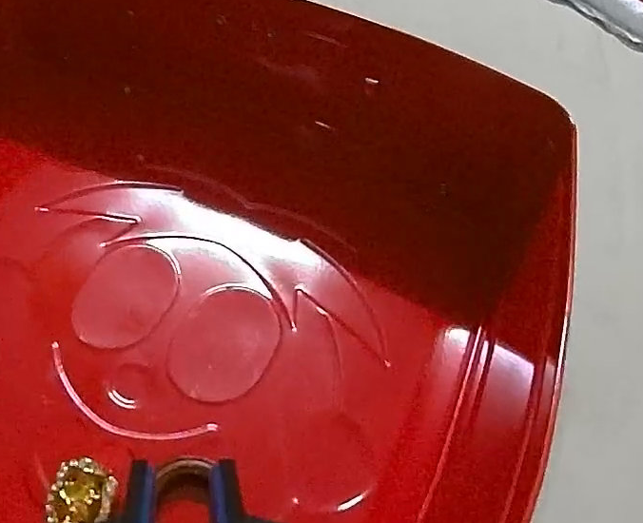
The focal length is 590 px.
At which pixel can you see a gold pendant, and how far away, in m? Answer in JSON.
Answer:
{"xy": [81, 492], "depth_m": 0.141}

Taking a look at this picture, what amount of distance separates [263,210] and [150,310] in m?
0.060

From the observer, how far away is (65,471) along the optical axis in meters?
0.145

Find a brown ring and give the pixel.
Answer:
(185, 511)

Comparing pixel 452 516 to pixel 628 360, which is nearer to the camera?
pixel 452 516

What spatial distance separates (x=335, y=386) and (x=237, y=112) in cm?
11.8

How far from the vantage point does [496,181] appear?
0.682 feet

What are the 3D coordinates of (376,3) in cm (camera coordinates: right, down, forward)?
(4.2, -16.3, 34.6)

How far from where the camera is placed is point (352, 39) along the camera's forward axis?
198mm

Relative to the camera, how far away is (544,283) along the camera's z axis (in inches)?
6.25

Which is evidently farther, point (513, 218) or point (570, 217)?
point (513, 218)

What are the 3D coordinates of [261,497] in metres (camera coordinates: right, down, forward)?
(-0.016, 0.067, 0.157)

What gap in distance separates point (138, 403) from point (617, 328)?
19.4 cm

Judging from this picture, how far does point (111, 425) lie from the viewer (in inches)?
6.29

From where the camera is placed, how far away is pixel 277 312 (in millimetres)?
195

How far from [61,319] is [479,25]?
0.320m

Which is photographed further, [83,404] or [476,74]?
[476,74]

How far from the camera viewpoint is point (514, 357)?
160mm

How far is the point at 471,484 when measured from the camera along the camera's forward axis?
0.142 m

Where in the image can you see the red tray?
[493, 323]
